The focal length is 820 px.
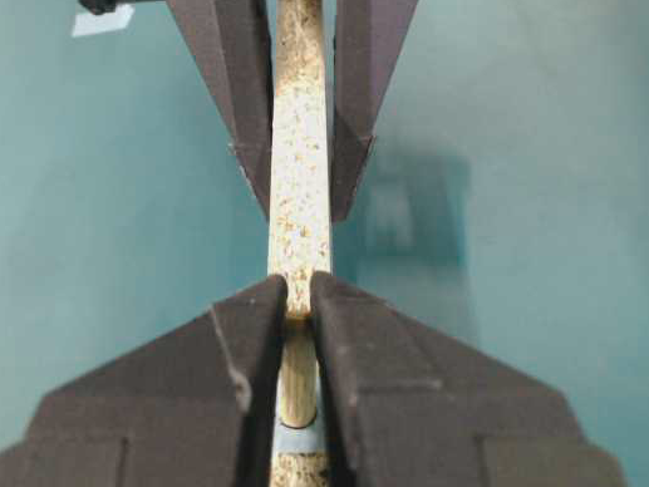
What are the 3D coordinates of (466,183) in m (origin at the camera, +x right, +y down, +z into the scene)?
(0.050, -0.021, 0.292)

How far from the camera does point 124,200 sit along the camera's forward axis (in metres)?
0.30

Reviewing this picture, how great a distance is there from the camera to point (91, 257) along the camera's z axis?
0.28 meters

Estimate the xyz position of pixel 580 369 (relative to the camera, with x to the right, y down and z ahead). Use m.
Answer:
(0.073, 0.036, 0.236)

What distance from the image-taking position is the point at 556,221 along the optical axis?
27.7 centimetres

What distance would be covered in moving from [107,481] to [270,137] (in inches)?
6.92

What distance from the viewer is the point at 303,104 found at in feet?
0.76

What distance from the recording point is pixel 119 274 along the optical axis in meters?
0.27

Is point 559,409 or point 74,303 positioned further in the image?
point 74,303

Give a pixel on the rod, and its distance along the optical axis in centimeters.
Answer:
[296, 383], 15.7 centimeters

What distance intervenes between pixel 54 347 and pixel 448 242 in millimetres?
131

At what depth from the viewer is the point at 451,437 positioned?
0.275 ft

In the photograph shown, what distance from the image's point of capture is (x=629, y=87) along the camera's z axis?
0.33 meters

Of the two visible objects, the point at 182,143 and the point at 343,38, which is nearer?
the point at 343,38

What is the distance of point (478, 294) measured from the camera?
0.843 ft

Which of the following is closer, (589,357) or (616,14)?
(589,357)

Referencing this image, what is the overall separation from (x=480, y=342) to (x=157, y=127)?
158mm

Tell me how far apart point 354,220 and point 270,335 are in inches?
6.02
